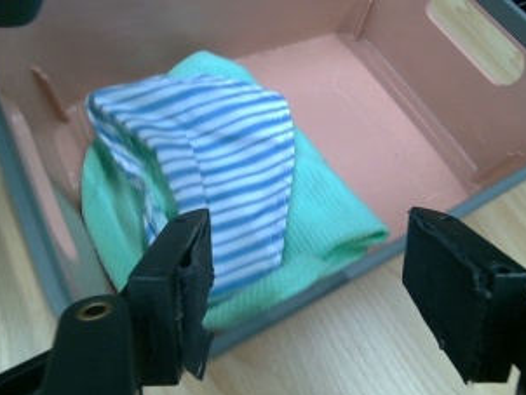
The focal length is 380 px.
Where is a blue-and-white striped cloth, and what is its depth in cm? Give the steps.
Position in the image: (211, 122)
Edges: (143, 202), (291, 132)
Span in pixels = √((291 - 143)² + (202 - 132)²) = 164 px
Physical span ≈ 8.8 cm
Depth = focal length · physical span / span in pixels = 380 · 8.8 / 164 = 20.4 cm
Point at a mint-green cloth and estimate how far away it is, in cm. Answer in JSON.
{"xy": [335, 227], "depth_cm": 19.8}
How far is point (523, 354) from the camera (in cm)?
6.9
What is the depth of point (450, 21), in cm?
25.3
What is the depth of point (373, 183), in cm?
25.0
